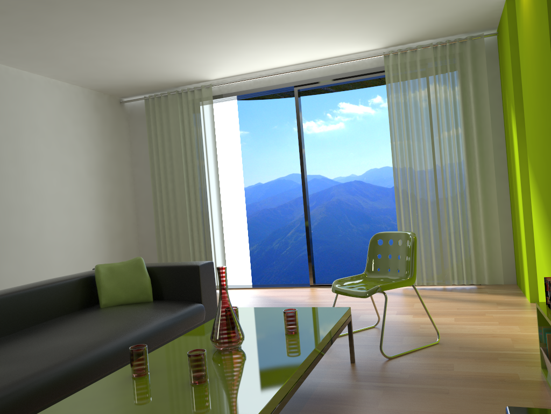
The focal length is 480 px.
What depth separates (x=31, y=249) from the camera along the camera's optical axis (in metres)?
4.91

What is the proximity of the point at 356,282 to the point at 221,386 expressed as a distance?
1.86 meters

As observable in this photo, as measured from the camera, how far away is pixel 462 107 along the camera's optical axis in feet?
16.3

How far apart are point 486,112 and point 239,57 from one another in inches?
104

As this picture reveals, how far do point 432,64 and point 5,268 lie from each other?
15.7 feet

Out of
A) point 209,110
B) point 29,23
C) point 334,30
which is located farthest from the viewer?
point 209,110

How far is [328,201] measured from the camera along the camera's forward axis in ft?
38.9

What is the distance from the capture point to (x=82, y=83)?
5.64 metres

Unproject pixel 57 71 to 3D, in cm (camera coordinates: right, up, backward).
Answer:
(-233, 145, -510)

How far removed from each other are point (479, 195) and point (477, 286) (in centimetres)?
95

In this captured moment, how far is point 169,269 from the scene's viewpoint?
3.70m

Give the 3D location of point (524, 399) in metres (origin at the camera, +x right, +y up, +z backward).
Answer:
(1.19, -0.92, -2.28)

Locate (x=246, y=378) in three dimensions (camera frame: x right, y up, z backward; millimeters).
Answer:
(-115, -680, -1899)

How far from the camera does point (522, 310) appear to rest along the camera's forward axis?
3901 millimetres

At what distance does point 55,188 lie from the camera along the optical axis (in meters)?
5.26

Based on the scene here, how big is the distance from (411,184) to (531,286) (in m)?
1.59

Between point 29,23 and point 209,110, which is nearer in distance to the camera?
point 29,23

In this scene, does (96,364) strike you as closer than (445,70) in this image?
Yes

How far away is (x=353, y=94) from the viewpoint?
38.3 ft

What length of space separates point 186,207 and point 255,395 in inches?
182

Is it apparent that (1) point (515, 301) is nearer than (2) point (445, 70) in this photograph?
Yes

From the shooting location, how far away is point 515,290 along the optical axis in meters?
4.69

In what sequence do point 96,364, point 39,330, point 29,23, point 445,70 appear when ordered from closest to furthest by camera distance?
point 96,364 < point 39,330 < point 29,23 < point 445,70
